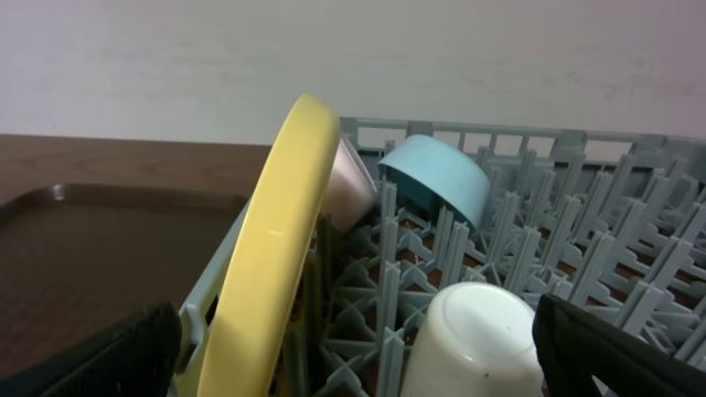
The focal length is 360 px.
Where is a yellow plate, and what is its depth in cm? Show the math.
Pixel: (263, 275)
Opposite edges: (237, 240), (303, 259)
Apparent size = √((303 − 237)² + (259 − 240)²) = 69 px
Real size ≈ 2.5 cm
Depth = focal length × real size / apparent size = 360 × 2.5 / 69 = 13.0 cm
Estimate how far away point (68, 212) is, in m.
0.432
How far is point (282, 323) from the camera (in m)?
0.132
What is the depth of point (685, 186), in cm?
43.0
